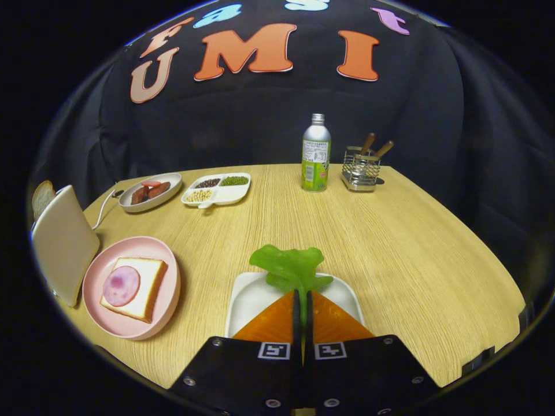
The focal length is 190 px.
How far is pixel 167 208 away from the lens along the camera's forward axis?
42.0 centimetres

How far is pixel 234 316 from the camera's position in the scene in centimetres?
17.5

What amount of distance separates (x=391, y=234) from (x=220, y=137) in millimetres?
701

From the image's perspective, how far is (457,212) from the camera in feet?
1.942

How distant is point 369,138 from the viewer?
32.3cm

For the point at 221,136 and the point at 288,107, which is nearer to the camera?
the point at 288,107

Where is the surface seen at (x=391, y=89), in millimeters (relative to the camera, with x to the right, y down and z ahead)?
(412, -547, 493)

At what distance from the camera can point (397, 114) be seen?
0.560 meters

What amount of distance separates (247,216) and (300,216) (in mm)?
106

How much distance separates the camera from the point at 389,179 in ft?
1.754

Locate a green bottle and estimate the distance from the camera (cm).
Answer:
[315,155], 40.8 cm

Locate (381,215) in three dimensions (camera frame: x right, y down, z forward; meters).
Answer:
(0.214, 0.016, 0.348)

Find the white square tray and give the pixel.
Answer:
(252,294)

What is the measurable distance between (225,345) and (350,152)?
0.535 meters

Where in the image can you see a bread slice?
(148, 283)

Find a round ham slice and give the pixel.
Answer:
(121,285)

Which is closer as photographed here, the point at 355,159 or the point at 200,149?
the point at 355,159

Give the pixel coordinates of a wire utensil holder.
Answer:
(361, 170)

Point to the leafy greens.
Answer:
[290, 262]

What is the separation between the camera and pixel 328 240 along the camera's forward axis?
296 mm

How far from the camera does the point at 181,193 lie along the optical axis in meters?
0.493

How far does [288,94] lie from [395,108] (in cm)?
42.5

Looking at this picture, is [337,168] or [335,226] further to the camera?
[337,168]
